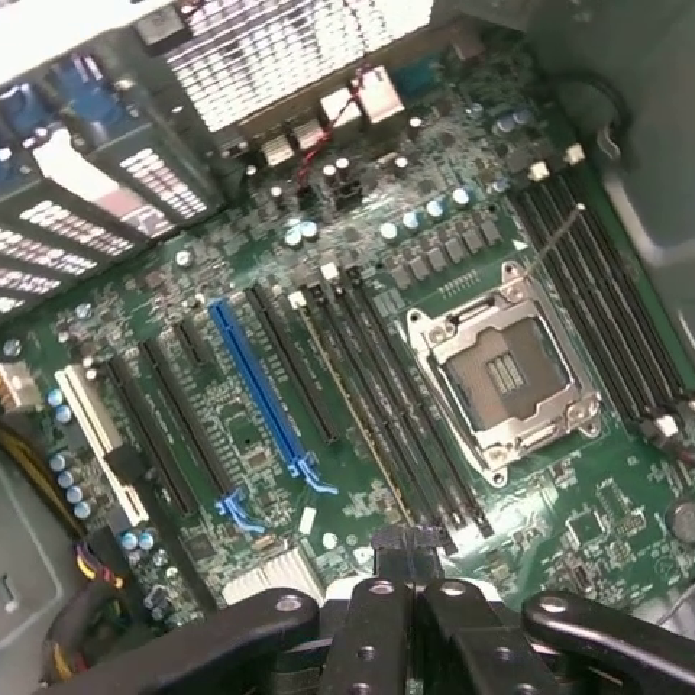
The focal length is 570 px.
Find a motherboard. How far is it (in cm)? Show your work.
Location: (419, 333)
Edges: (111, 529), (641, 267)
Apparent size = √((641 − 111)² + (529 − 267)²) = 591 px
Real size ≈ 30.8 cm
Depth = focal length × real size / apparent size = 570 × 30.8 / 591 = 29.7 cm
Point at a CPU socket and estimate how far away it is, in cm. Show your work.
Location: (503, 368)
Edges: (468, 302), (544, 445)
Apparent size = √((544 − 468)² + (445 − 302)²) = 162 px
Real size ≈ 8.3 cm
Depth = focal length × real size / apparent size = 570 × 8.3 / 162 = 29.2 cm
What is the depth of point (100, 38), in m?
0.149
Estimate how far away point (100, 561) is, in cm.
26.6
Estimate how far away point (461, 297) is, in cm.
29.8
